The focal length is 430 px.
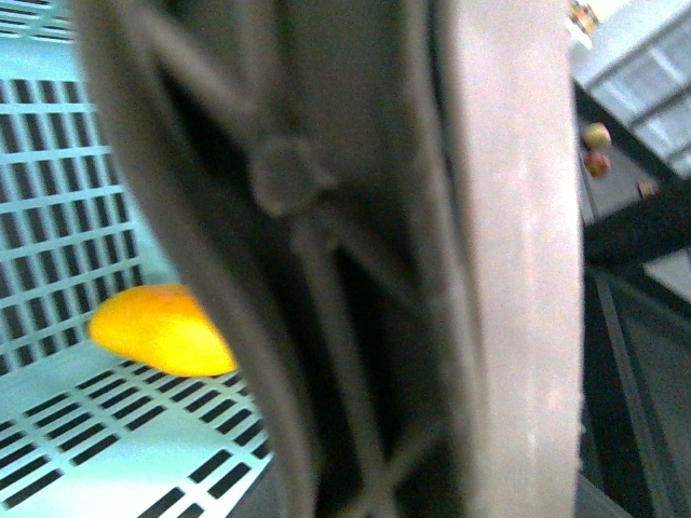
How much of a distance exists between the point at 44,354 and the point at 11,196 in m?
0.100

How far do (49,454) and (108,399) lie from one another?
0.042 m

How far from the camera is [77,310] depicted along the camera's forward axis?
28.3 cm

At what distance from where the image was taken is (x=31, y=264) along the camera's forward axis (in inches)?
10.22

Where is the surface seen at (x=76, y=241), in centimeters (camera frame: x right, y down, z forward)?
(-17.9, -1.0, 27.8)

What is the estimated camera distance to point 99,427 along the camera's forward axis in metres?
0.240

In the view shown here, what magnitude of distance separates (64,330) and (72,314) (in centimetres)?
1.1

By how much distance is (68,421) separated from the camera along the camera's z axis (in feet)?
0.800

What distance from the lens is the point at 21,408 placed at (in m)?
0.251

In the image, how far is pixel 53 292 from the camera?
0.271 m

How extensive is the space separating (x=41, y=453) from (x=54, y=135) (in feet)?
0.596

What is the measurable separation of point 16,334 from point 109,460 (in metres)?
0.105

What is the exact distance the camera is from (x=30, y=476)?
21.1 cm

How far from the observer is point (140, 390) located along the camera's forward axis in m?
0.264

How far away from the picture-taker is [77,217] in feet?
0.905

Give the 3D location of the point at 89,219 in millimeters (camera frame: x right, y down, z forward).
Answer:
(-173, -24, 282)

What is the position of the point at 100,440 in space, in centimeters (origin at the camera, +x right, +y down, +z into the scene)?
(-13.7, 10.2, 23.2)
